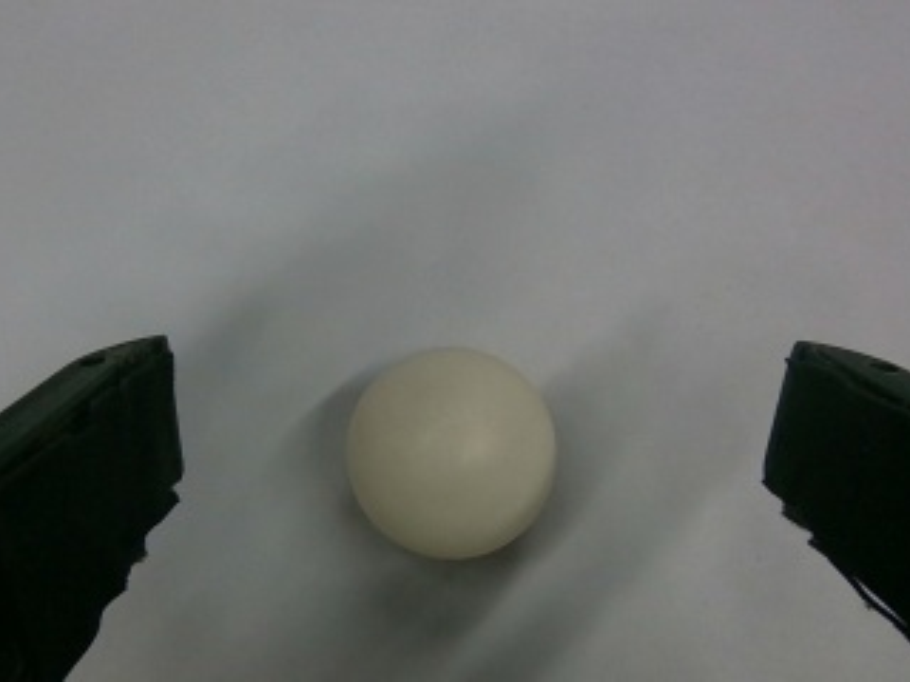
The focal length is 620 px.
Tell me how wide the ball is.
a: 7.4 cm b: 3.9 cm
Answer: b
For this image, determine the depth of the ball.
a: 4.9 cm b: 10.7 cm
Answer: b
